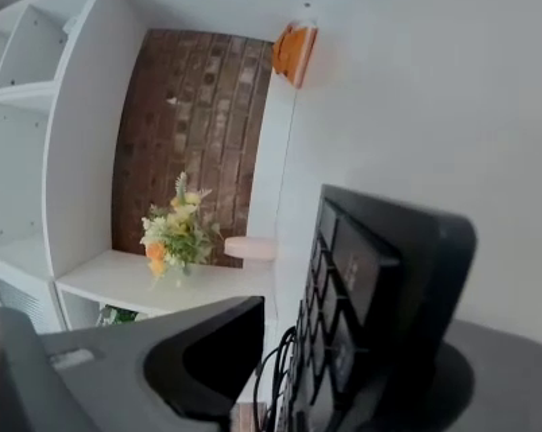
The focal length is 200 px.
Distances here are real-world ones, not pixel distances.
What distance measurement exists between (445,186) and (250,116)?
0.652 meters

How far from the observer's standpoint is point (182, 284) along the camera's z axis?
475 mm

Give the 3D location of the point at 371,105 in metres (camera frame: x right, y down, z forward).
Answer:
(0.079, -0.089, 0.135)

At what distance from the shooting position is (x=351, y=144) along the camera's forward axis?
168mm

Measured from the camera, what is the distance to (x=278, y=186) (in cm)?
57.0

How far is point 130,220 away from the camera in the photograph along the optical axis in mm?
643

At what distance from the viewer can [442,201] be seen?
71 millimetres

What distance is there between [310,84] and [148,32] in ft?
2.245

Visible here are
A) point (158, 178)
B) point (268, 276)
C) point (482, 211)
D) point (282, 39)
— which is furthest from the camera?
point (158, 178)

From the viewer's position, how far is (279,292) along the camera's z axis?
1.348 feet

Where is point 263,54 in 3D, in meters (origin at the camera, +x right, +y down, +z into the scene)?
(-0.044, -0.557, 0.584)

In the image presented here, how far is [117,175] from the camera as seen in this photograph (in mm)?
614

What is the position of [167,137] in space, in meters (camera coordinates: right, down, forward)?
(-0.342, -0.246, 0.611)

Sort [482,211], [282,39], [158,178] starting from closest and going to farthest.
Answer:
[482,211], [282,39], [158,178]

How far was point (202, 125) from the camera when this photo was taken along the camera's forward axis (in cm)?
61.5

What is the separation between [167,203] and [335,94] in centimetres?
60.9

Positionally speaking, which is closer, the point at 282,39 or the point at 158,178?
the point at 282,39

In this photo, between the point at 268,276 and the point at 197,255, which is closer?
the point at 197,255

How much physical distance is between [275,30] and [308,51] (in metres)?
0.181

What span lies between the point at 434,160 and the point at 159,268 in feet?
1.462

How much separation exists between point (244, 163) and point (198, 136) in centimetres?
17.3

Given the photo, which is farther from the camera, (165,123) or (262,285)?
(165,123)

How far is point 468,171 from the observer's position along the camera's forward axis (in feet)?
0.188
